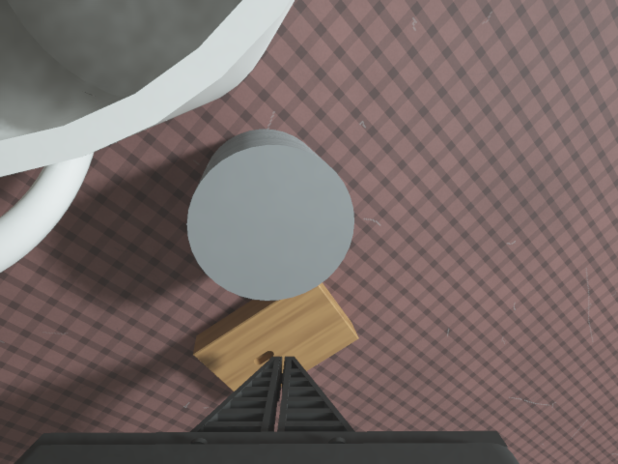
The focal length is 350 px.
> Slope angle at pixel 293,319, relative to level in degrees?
0 degrees
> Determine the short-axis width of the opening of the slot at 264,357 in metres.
0.004 m
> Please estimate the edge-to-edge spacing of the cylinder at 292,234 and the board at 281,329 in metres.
0.013 m
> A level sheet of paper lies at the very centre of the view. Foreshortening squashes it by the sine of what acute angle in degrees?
65 degrees
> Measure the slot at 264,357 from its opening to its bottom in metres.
0.004 m
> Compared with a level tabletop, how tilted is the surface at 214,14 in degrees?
0 degrees
